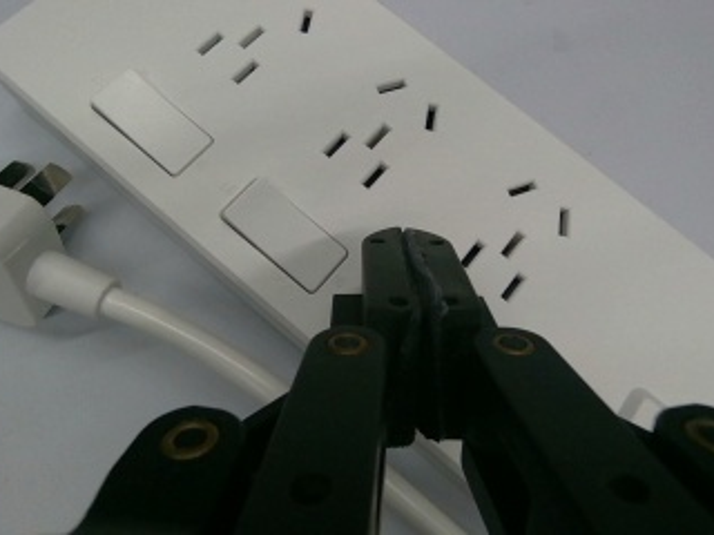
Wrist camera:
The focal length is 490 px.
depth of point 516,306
11.5 centimeters
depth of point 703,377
11.3 centimeters
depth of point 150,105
12.1 centimeters
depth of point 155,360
13.0 centimeters
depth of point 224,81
12.5 centimeters
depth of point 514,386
6.4 centimeters
